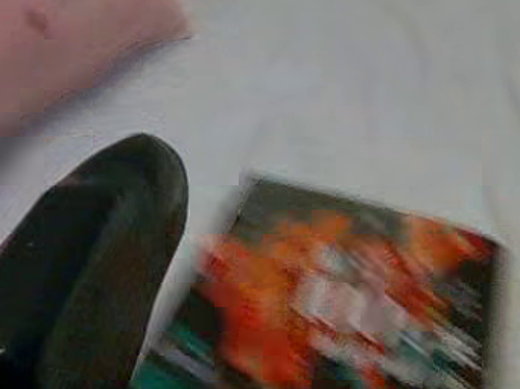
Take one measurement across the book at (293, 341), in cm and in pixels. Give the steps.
Real size ≈ 13.7 cm
Endpoints: (169, 325), (487, 367)
Size in the image = √((487 − 169)² + (367 − 325)²) = 321 px
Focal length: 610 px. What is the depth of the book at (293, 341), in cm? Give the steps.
Distance from the camera = focal length × real size ÷ size in the image = 610 × 13.7 ÷ 321 = 26.0 cm
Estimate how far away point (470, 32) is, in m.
0.56
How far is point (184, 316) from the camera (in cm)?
26.8
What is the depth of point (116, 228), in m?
0.07
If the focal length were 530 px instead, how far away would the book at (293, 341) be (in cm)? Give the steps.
Distance from the camera = focal length × real size ÷ size in the image = 530 × 13.7 ÷ 321 = 22.6 cm
